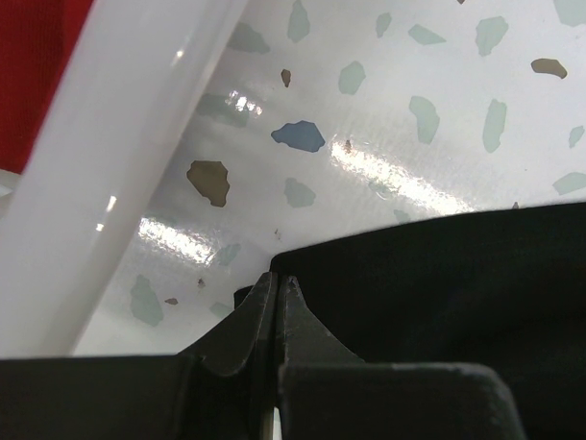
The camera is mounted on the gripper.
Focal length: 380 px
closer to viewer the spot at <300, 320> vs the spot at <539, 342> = spot at <300, 320>
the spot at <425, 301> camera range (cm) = 15
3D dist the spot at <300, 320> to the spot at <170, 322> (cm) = 8
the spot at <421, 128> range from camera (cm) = 14
